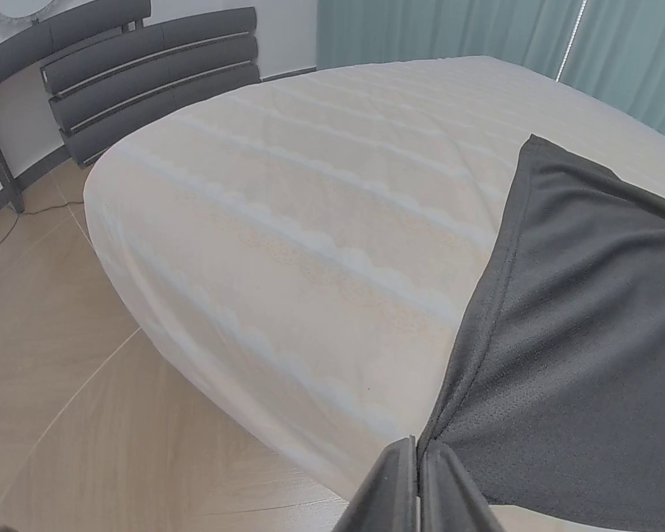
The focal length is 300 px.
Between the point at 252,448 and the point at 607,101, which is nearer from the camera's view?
the point at 252,448

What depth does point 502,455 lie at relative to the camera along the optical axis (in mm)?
96

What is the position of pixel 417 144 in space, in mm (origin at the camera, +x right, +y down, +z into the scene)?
(87, -134, 307)

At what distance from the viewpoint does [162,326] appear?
0.957ft

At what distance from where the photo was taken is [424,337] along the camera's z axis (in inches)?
5.98

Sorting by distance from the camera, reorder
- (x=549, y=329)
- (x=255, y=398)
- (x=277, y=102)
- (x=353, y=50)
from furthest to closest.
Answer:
(x=353, y=50), (x=277, y=102), (x=255, y=398), (x=549, y=329)

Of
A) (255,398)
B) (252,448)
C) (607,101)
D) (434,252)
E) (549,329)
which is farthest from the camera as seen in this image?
(607,101)

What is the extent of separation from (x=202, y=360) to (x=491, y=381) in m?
0.245

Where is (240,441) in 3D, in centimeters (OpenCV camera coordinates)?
(-18.1, 30.8, 49.6)

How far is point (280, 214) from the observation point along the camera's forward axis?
0.224 meters

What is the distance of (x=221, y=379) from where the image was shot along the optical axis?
263mm

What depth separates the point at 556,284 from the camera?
142 mm

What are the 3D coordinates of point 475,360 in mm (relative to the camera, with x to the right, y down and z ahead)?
(63, 43, 119)

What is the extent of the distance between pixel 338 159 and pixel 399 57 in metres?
1.921

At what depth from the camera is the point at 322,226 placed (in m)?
0.213

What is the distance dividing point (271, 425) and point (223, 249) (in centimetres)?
15.7

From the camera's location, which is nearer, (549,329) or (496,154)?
(549,329)

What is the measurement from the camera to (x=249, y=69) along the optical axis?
5.829ft

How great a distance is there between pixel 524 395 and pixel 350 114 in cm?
37.2

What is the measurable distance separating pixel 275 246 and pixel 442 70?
2.394ft

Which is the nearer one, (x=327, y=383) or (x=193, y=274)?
(x=327, y=383)

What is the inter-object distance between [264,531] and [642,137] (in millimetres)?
1305

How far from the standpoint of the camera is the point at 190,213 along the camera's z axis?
0.240 meters
